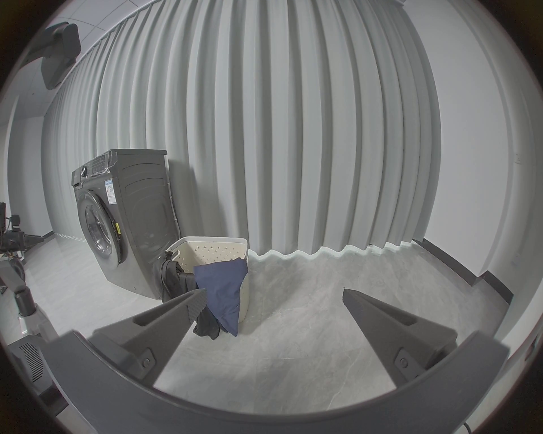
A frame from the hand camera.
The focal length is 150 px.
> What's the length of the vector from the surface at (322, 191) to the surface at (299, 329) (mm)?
822
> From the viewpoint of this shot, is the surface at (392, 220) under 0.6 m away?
no
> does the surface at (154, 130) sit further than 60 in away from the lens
no
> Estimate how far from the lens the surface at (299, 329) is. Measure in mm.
571
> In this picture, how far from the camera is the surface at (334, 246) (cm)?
112.4
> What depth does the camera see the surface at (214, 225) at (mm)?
1086
